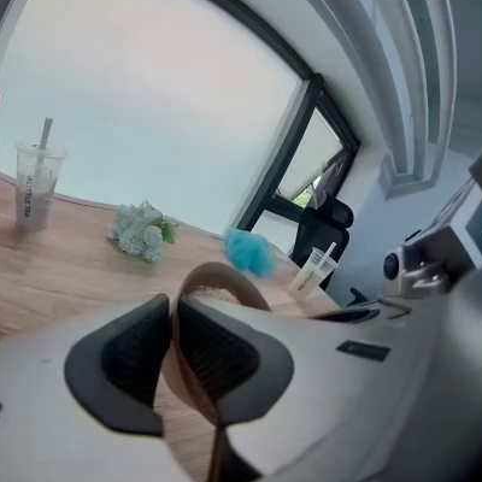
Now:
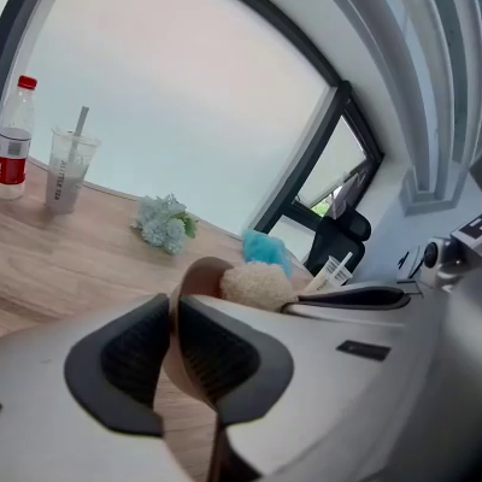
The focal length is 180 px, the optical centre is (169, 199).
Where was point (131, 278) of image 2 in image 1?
[109, 292]
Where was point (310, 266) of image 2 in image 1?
[296, 258]
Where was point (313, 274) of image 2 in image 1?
[300, 265]
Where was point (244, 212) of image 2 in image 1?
[225, 211]
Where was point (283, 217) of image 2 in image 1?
[265, 212]
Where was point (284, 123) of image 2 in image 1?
[259, 119]
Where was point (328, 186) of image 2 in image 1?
[307, 177]
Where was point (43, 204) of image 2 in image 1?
[15, 222]
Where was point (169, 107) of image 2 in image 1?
[142, 111]
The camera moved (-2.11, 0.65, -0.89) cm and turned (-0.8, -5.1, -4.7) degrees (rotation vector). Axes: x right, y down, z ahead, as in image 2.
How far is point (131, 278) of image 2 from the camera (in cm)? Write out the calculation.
Same point in image 1: (109, 292)
Lens distortion: too large to triangulate
Depth by eye ≈ 27.9 cm
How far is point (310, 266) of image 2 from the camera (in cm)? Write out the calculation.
Same point in image 1: (296, 258)
Lens distortion: too large to triangulate
Depth by eye ≈ 87.2 cm
